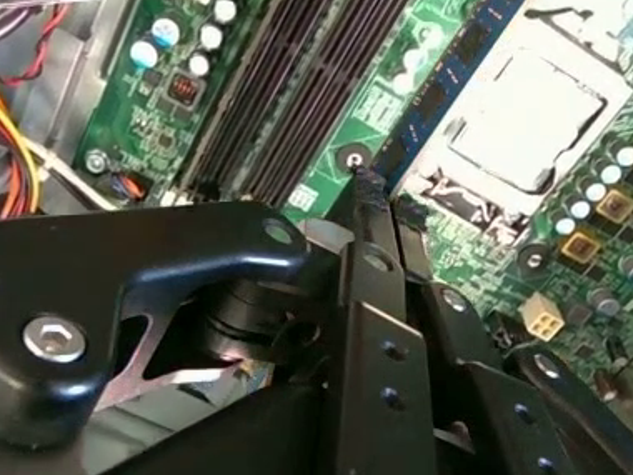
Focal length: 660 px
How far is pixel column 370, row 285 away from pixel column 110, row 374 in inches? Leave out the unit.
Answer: 1.9
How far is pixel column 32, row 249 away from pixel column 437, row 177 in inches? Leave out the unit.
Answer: 6.1
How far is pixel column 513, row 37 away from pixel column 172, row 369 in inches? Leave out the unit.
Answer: 5.7
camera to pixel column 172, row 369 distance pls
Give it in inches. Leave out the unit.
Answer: 4.0
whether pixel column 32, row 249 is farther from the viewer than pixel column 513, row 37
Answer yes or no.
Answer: no
